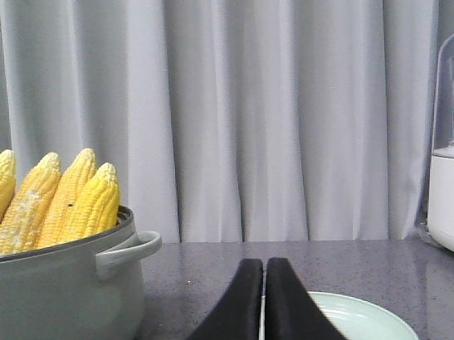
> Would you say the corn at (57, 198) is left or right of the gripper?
left
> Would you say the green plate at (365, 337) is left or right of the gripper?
right
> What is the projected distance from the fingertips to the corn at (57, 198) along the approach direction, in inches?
13 in
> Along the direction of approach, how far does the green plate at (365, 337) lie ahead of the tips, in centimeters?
23 cm
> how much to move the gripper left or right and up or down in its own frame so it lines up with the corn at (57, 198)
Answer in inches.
9 in left, 4 in down
